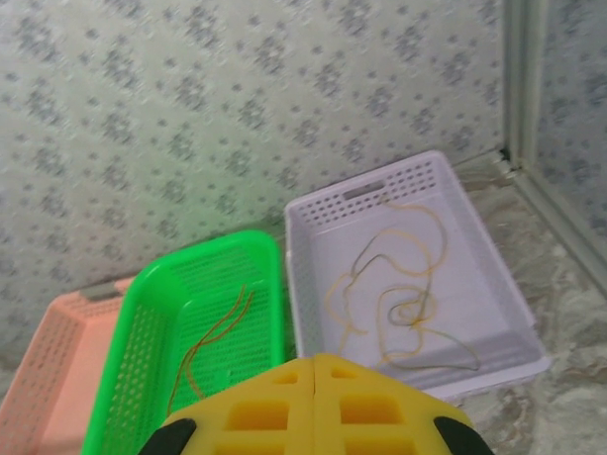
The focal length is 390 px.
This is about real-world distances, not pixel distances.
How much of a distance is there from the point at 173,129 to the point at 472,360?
19.46 inches

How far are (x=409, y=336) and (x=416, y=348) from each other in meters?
0.018

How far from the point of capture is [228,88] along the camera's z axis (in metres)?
0.517

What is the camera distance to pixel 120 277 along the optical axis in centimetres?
74.6

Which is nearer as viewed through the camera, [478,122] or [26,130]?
[26,130]

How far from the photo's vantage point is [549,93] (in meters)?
0.521

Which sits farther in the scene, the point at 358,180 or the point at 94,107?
the point at 358,180

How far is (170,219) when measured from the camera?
662 millimetres

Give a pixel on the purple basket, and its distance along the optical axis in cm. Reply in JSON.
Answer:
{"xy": [516, 332], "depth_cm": 43.9}

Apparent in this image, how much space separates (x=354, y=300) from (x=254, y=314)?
161mm

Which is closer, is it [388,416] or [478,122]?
[388,416]

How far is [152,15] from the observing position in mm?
441

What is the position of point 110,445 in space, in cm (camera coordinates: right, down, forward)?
(-24.5, 27.8, 48.9)

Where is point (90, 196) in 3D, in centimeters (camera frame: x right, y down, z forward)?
(-33.1, -4.9, 60.4)

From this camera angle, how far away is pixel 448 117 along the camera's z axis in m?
0.603

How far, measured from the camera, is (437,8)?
0.483 meters

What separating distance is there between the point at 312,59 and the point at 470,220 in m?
0.294

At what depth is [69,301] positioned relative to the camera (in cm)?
70.1
